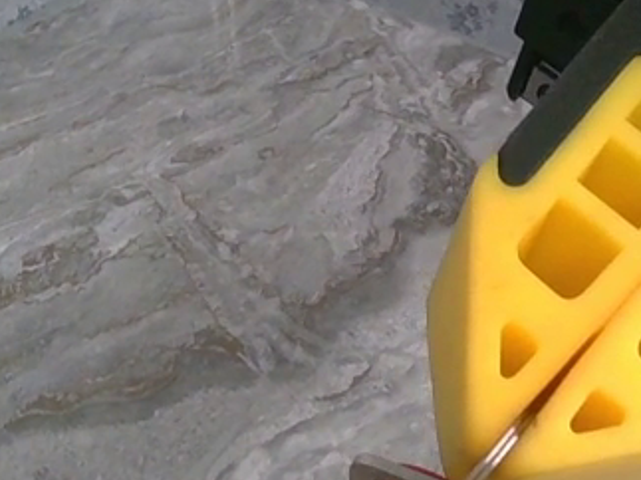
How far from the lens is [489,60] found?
0.695 m

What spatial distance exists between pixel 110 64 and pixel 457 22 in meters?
0.349

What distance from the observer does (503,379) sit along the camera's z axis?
9.2 cm

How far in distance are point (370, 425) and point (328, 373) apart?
1.67 inches

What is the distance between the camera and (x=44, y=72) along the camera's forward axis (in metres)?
0.667

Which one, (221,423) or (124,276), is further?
(124,276)

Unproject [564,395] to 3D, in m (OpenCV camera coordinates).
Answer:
(0.029, 0.019, 0.090)

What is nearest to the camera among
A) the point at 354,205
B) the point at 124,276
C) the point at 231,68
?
the point at 124,276

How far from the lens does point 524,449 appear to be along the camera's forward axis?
8.9cm

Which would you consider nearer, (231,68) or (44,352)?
(44,352)

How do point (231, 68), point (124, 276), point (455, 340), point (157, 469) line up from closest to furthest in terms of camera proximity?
1. point (455, 340)
2. point (157, 469)
3. point (124, 276)
4. point (231, 68)

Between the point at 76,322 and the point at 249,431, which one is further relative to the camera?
the point at 76,322

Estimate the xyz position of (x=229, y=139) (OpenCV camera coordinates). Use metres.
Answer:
(-0.068, -0.075, 0.610)

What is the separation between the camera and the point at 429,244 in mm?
534

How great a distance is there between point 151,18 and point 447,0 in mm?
291

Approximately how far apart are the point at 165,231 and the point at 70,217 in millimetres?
66

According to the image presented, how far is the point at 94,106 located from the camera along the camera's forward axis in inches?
25.05

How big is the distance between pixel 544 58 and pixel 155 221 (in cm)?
42.2

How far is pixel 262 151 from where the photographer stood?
1.972 feet

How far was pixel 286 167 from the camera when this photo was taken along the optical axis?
588 millimetres

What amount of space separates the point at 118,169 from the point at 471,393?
52.3 centimetres

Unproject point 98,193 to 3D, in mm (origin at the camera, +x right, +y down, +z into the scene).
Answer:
(-153, -31, 566)

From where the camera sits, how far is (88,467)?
0.417 meters
